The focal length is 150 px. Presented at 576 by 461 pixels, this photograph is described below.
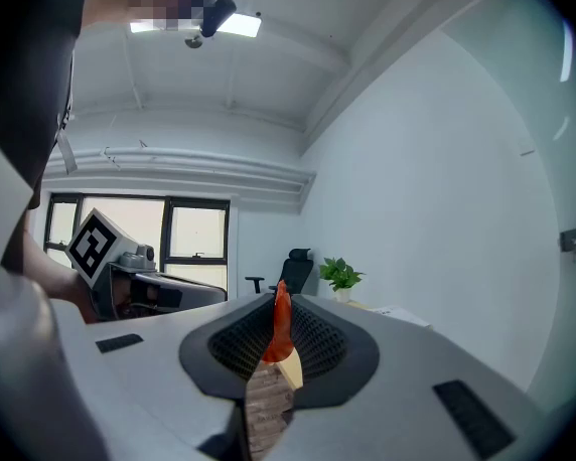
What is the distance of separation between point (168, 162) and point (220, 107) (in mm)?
1356

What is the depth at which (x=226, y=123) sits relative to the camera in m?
1.897

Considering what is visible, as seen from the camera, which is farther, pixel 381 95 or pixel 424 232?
pixel 381 95

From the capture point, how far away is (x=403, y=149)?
0.848m

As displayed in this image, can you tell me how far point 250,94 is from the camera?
1795 mm

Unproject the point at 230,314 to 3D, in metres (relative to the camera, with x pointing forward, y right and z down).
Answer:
(0.073, -0.031, 0.045)

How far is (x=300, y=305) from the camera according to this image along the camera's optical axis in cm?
9.3

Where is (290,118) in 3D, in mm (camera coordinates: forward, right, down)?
(2333, 53, -2020)

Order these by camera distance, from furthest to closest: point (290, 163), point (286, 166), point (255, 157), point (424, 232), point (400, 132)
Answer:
point (290, 163) → point (255, 157) → point (286, 166) → point (400, 132) → point (424, 232)

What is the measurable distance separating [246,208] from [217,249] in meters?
0.747

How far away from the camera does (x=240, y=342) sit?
0.068 meters

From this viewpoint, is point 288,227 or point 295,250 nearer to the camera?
point 295,250

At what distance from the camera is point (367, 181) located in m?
1.187

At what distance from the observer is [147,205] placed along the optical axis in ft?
5.631

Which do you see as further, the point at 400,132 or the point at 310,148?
the point at 310,148

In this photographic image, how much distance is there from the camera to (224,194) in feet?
6.423

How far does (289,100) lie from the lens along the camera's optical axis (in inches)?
77.42

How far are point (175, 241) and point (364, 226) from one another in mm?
2377

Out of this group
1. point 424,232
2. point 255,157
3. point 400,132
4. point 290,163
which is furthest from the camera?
point 290,163

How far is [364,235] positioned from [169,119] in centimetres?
296.1

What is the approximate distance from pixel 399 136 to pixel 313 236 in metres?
1.423

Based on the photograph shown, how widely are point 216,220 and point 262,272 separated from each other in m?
1.029

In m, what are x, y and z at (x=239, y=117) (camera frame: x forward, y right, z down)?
(1.993, -0.777, -1.804)
